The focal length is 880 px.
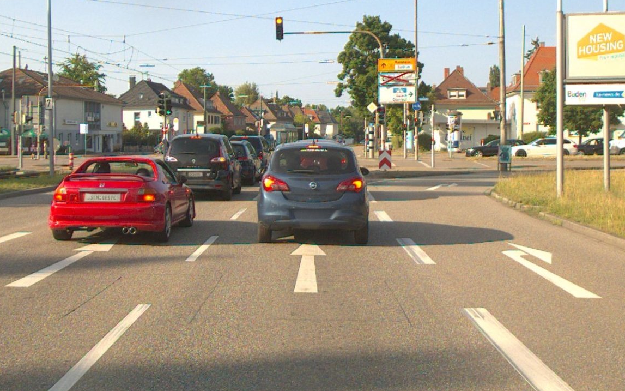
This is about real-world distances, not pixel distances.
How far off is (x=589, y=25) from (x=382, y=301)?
14615 mm

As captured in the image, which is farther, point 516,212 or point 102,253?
point 516,212

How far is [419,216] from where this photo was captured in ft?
59.5

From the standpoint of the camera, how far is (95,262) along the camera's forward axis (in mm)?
10860

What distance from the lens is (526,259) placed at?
461 inches

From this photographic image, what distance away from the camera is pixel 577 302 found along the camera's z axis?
8.69 m

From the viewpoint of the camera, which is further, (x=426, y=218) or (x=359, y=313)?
(x=426, y=218)

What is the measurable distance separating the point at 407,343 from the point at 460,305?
172 cm

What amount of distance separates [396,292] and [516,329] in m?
1.91

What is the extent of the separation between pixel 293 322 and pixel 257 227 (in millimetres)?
8082

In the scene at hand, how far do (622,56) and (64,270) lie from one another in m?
15.3

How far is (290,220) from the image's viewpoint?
12.8 m

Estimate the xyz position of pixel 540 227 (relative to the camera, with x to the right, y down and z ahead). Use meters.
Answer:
(4.20, 0.56, 16.23)

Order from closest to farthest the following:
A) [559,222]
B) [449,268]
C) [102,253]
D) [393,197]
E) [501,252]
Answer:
[449,268] < [102,253] < [501,252] < [559,222] < [393,197]

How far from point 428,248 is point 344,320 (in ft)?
17.9

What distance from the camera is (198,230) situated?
48.8 feet

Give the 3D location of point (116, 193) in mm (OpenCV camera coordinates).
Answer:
(-2796, -34, 12582)

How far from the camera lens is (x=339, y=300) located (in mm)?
8505

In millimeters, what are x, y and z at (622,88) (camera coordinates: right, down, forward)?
(7398, -2446, 20960)

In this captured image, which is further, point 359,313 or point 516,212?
point 516,212

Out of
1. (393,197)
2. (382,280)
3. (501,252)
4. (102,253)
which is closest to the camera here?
(382,280)

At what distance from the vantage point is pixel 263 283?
31.3 feet

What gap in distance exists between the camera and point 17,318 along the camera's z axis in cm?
750
